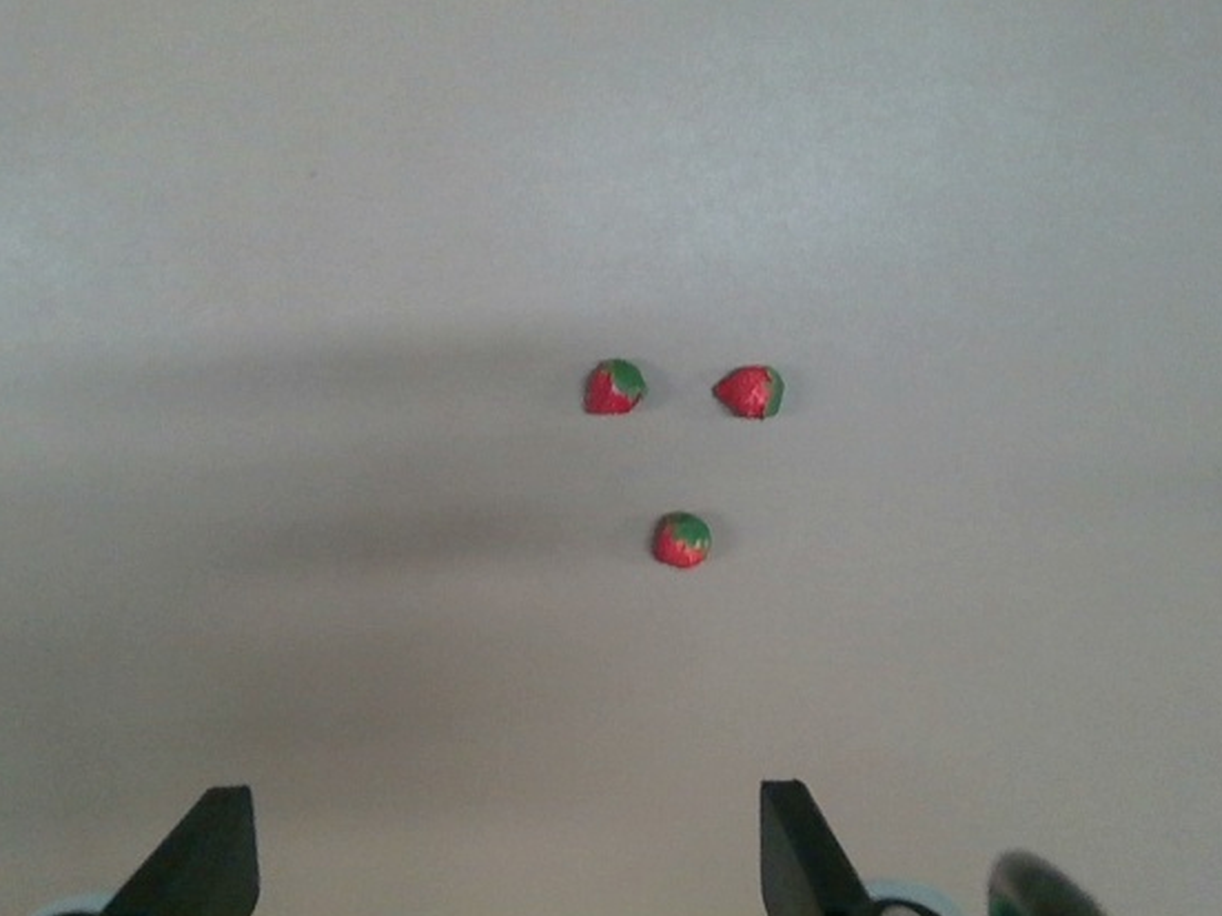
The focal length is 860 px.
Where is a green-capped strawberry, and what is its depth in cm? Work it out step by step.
Position in the image: (613, 387)
Endpoints: (586, 387), (646, 387)
Size in pixels = 646 − 586 = 60 px
Real size ≈ 3.4 cm
Distance from the camera = focal length × real size / size in pixels = 860 × 3.4 / 60 = 48.7 cm
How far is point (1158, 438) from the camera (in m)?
0.50
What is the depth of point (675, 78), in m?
0.46
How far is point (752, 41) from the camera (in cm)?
45.7
